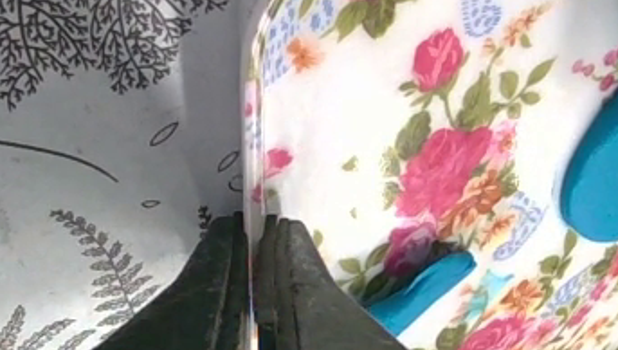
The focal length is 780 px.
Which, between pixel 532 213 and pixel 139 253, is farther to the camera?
pixel 532 213

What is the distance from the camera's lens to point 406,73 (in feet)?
0.482

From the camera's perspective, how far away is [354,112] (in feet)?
0.480

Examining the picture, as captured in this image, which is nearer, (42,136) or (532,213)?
(42,136)

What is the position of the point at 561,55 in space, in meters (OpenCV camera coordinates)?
(0.054, -0.026, 0.169)

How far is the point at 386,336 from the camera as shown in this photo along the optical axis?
0.291ft

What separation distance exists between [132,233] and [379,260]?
62mm

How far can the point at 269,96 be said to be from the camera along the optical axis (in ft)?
0.438

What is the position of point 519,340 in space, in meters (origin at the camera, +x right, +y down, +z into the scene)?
(0.065, 0.051, 0.245)

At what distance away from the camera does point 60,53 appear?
0.366 feet

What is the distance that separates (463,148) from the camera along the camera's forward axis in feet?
0.560

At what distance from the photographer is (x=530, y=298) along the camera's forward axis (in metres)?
0.230

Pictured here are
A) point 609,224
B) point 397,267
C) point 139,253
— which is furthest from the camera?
point 609,224

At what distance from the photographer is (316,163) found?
0.490 feet

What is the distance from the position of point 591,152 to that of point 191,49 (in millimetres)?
112

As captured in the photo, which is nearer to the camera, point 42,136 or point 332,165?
point 42,136

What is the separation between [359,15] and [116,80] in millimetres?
43

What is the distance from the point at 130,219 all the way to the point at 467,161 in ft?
0.252

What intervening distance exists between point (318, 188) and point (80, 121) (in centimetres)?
5.1

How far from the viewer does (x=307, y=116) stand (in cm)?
14.0

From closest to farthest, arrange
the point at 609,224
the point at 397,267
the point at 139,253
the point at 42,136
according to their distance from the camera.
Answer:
the point at 42,136 → the point at 139,253 → the point at 397,267 → the point at 609,224

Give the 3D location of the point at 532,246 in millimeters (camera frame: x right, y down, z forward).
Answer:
(60, 19, 212)

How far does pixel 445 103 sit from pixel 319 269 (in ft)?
0.199
